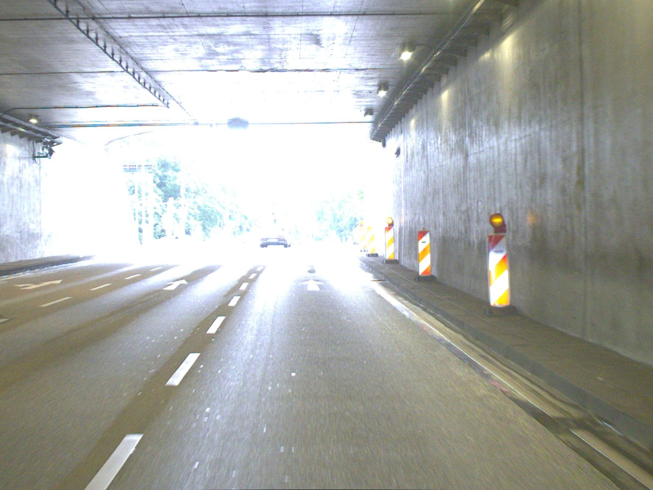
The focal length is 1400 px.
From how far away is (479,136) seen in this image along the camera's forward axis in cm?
2603

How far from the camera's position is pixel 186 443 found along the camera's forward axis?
30.7 feet

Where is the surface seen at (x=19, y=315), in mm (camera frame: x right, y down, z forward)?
(-4773, 1079, 21720)

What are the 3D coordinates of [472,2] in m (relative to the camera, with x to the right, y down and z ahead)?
(2.56, -4.21, 24.45)

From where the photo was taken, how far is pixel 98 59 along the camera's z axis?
103 ft

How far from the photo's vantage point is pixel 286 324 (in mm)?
19533

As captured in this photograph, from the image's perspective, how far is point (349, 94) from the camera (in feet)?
140

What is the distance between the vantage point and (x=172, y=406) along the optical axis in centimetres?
1112

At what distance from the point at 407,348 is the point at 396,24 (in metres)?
12.6

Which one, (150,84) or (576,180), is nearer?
(576,180)

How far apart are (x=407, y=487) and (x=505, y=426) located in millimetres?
2306

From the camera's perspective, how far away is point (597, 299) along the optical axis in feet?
51.6

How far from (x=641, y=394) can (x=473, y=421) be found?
1.32 m

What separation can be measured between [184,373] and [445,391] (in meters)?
2.86

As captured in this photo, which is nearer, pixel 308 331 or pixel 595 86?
pixel 595 86

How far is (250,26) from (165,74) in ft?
29.3

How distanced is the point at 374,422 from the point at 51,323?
407 inches

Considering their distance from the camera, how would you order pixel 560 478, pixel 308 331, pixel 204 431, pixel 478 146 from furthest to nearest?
pixel 478 146, pixel 308 331, pixel 204 431, pixel 560 478

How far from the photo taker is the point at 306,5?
24.3 m

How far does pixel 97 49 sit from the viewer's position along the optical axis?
29.5 m

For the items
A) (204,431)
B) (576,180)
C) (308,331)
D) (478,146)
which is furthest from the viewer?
(478,146)

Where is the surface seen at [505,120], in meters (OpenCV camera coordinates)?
(2.90, -2.00, 22.75)

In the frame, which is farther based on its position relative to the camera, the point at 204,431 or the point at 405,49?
the point at 405,49
